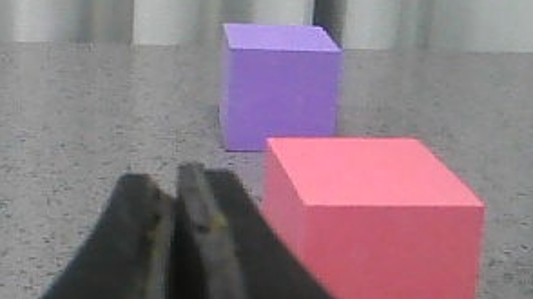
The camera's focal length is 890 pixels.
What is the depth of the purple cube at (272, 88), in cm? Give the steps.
Real size ~ 6.4 cm
Edge pixels: (222, 87), (338, 90)
Apparent size = sqrt((338 - 222)**2 + (90 - 87)**2) = 116 px
Depth = focal length * real size / apparent size = 890 * 6.4 / 116 = 49.1 cm
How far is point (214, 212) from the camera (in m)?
0.106
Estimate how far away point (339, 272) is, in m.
0.292
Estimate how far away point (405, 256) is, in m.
0.292
